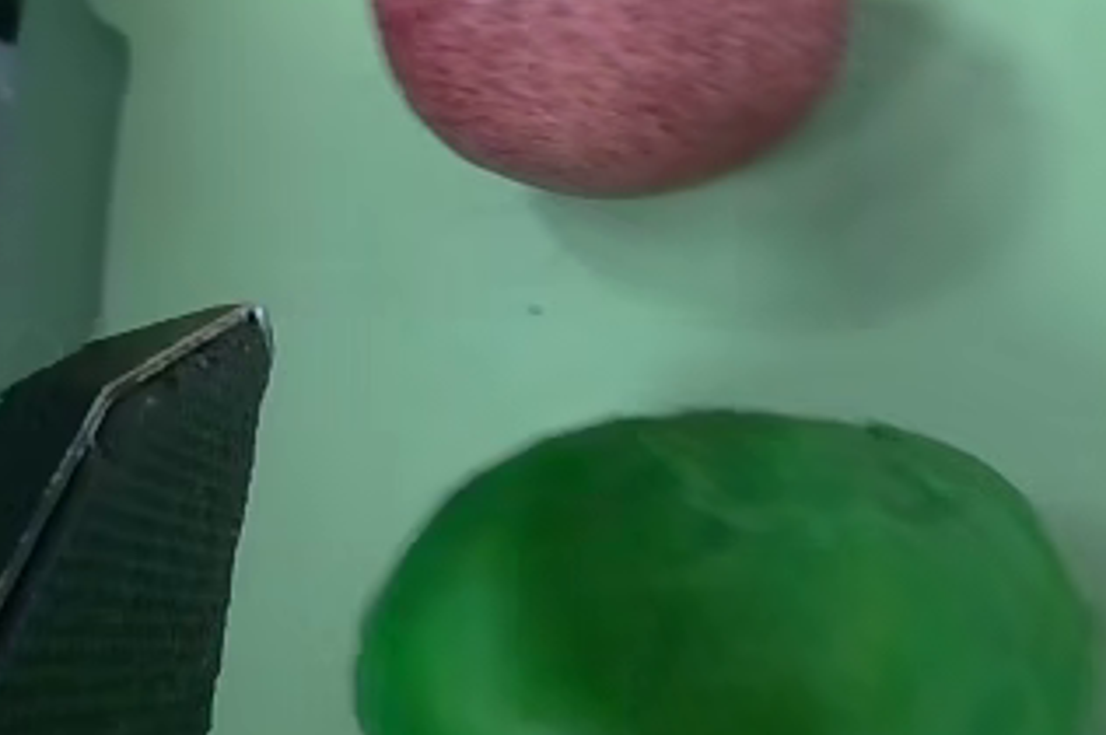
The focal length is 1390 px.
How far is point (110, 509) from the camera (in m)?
0.071
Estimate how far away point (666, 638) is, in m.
0.118
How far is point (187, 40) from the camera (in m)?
0.245
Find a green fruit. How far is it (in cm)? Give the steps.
Pixel: (719, 684)
Edge pixels: (358, 686), (1090, 686)
Size in pixels = 1090 - 358 = 732 px
Actual size: about 6.6 cm
Depth = focal length * actual size / size in pixels = 1390 * 6.6 / 732 = 12.5 cm
